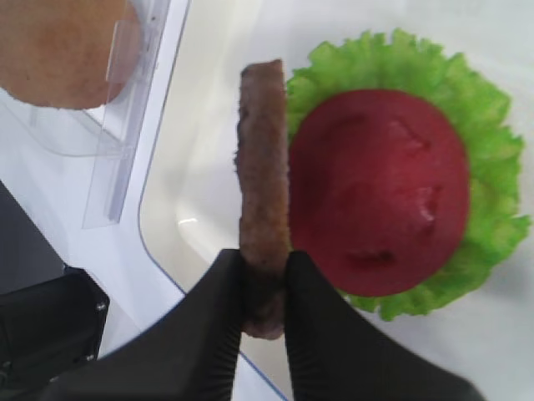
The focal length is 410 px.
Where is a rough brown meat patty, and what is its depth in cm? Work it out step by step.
Pixel: (262, 129)
Endpoints: (259, 63), (266, 338)
Size in the image = √((266 - 259)² + (338 - 63)²) = 275 px
Real size ≈ 7.8 cm
Distance from the camera = focal length × real size / size in the image = 410 × 7.8 / 275 = 11.6 cm
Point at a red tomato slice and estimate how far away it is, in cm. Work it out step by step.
Pixel: (379, 164)
Endpoints: (379, 90), (379, 295)
Size in the image = 295 - 90 = 205 px
Real size ≈ 8.1 cm
Distance from the camera = focal length × real size / size in the image = 410 × 8.1 / 205 = 16.2 cm
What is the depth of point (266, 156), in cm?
10.8
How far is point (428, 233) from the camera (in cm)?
14.9
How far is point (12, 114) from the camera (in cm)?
41.9
